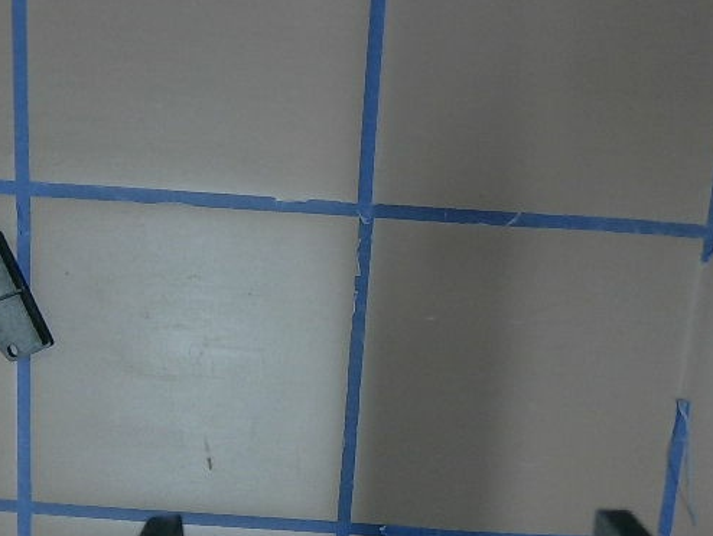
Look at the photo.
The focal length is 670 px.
### how far away is the point at (507,431) from the camera in this shot
0.494 meters

### What depth would a depth sensor at the camera report for the point at (380,441)?
0.493 meters

### What's the depth of the point at (80,31) in this frame?
0.450 meters

### Let me check the distance from the point at (78,270) to the point at (507,431).
0.332 meters

### distance from camera to the point at (292,85)?
0.458 meters

### Calculate the distance from the point at (647,214) to the point at (292,85).
0.262 meters

